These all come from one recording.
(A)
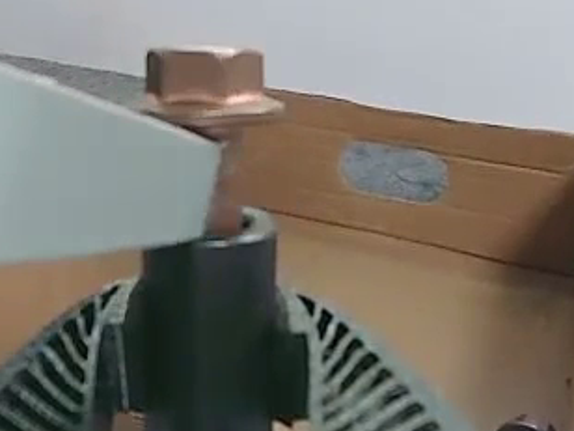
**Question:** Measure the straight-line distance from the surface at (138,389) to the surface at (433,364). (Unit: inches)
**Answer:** 9.0

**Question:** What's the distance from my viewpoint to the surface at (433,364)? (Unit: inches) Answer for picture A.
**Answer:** 13.1

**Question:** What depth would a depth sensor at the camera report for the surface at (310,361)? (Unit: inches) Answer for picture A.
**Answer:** 4.3

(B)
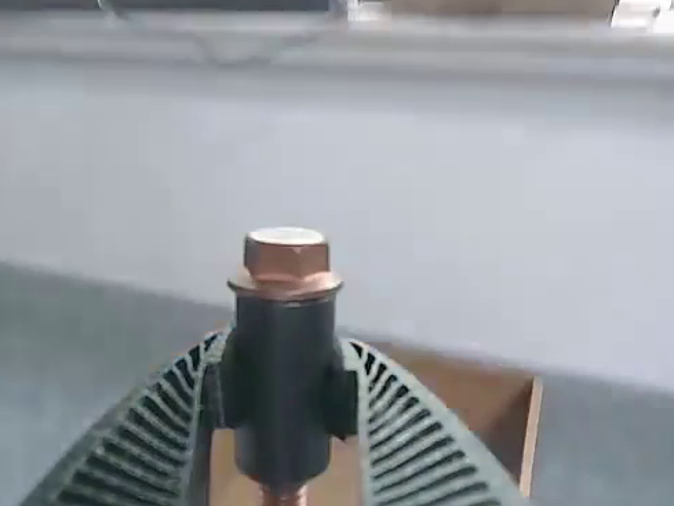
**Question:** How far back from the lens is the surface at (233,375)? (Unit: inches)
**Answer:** 4.7

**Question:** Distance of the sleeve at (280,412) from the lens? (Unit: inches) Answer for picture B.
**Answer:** 4.6

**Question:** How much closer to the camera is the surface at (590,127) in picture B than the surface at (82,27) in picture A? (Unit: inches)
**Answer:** 4.3

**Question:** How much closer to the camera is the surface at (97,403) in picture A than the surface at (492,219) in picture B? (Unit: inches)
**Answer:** 15.9

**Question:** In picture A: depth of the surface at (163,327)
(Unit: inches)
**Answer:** 4.6

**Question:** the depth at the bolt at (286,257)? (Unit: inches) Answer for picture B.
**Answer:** 4.5

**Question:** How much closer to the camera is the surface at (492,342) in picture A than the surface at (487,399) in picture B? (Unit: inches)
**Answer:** 3.3

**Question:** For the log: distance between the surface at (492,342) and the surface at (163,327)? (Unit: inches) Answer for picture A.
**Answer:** 9.9

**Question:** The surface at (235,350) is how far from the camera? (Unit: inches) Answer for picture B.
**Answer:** 4.7

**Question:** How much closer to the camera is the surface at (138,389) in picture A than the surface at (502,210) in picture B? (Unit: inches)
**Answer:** 15.0

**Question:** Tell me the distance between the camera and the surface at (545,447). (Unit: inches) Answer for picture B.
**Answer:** 18.1

